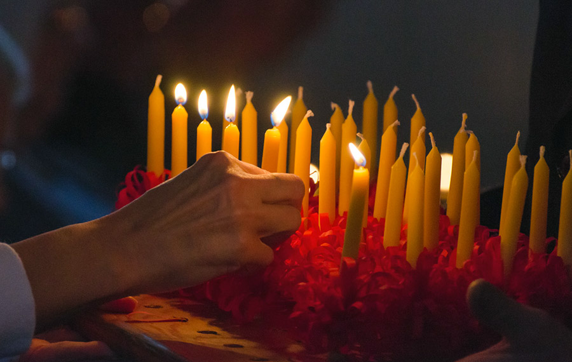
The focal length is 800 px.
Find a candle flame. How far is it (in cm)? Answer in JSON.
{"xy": [231, 105], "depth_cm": 70.0}
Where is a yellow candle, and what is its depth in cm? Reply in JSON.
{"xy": [514, 216], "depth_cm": 57.0}
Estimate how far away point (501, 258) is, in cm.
57.8
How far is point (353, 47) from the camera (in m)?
1.028
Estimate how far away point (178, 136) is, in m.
0.738
